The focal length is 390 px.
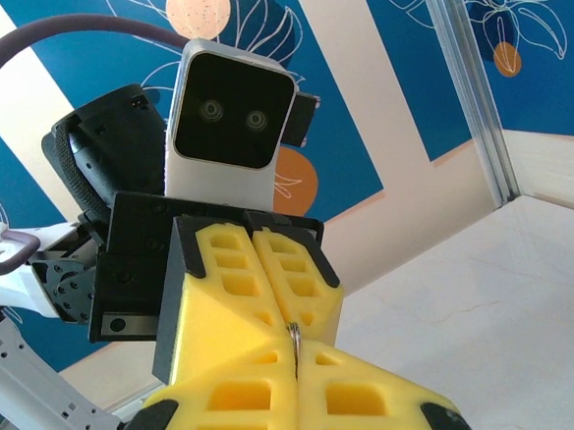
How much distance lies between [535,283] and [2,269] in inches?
24.48

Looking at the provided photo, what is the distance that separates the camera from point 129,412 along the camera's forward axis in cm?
74.6

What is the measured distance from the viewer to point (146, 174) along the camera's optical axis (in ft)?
0.718

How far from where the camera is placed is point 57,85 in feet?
2.048

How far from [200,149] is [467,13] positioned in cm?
69.6

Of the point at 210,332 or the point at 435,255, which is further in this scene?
the point at 435,255

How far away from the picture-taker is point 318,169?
0.731 meters

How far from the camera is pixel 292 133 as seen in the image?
0.553 ft

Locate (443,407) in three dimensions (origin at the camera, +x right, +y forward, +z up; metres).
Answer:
(0.025, 0.061, -0.031)

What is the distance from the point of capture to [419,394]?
0.065m

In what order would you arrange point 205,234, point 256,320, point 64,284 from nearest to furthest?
point 256,320, point 205,234, point 64,284

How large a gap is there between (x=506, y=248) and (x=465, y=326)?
0.605ft

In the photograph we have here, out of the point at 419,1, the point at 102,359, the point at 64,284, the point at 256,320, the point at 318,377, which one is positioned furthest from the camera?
the point at 102,359

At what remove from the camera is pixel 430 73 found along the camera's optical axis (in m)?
0.718

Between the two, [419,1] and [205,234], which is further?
[419,1]

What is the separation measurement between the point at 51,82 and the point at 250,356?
0.699 m

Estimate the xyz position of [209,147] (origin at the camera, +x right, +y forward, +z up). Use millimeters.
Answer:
(-31, 155, 27)

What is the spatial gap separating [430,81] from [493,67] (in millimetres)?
108

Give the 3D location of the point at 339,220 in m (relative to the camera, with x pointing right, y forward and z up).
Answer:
(0.104, 0.765, -0.011)

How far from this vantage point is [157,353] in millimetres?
130

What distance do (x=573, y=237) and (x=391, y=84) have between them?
0.394 metres

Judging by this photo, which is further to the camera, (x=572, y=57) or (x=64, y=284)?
(x=572, y=57)

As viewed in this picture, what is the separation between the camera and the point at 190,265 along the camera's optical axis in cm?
11.7
